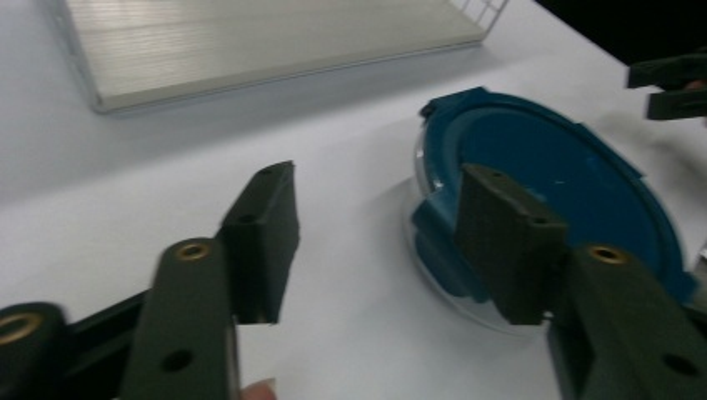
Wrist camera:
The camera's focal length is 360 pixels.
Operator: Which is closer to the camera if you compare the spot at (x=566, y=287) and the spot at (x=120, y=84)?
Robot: the spot at (x=566, y=287)
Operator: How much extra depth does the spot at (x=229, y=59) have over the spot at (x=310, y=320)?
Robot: approx. 0.082 meters
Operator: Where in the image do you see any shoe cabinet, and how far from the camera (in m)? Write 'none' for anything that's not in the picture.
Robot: none
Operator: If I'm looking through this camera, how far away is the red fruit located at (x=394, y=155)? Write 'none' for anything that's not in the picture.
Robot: none
